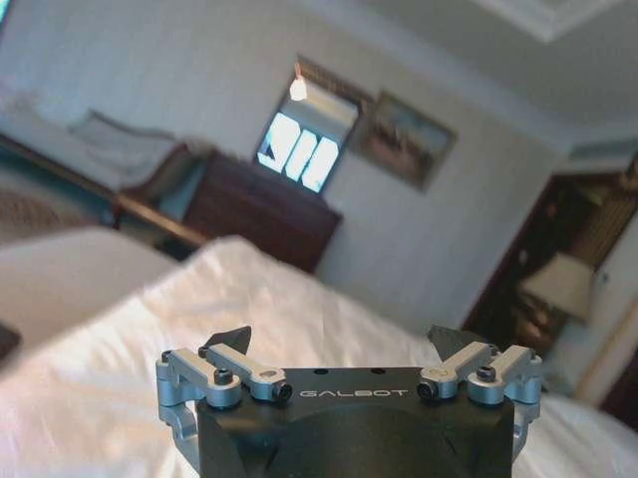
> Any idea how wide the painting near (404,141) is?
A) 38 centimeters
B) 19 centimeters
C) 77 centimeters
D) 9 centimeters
C
